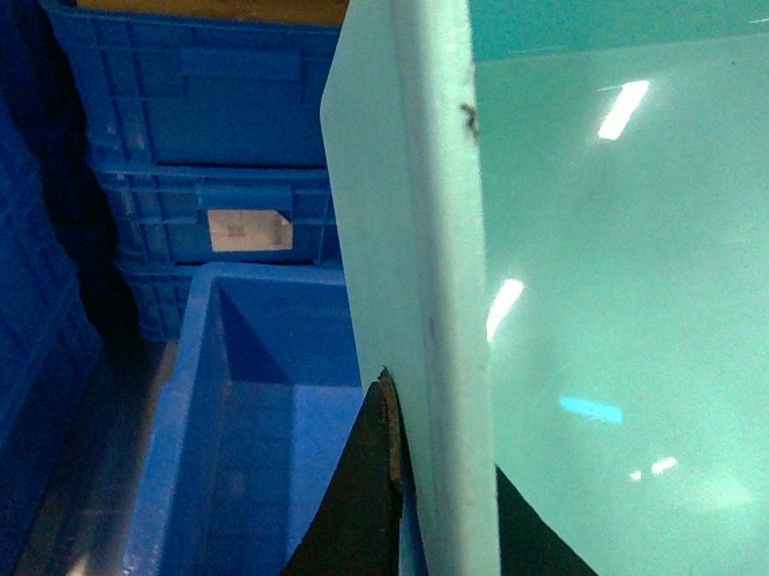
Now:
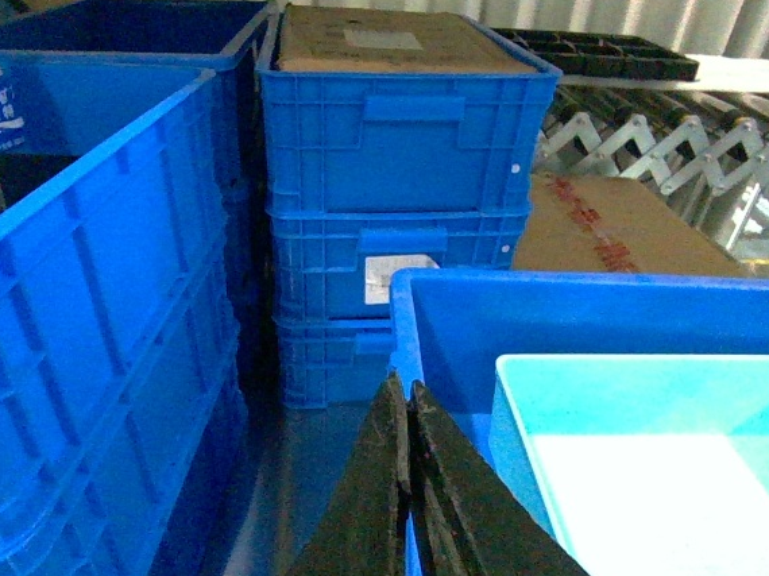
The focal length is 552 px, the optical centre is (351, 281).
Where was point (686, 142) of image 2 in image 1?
hidden
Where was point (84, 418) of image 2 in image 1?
out of view
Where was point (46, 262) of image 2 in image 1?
out of view
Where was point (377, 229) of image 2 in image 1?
[214, 185]
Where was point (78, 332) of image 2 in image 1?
out of view
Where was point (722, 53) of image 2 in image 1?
out of view
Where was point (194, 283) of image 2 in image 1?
out of view
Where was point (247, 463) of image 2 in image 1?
[99, 395]
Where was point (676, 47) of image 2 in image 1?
out of view
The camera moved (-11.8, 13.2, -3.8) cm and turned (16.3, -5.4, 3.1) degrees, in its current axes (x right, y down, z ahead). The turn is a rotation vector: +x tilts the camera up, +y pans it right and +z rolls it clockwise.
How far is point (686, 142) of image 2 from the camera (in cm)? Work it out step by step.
Same point in image 1: hidden, so can't triangulate
Depth ≈ 108.5 cm
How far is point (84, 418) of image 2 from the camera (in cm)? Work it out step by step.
Same point in image 1: out of view, so can't triangulate
Depth ≈ 34.5 cm
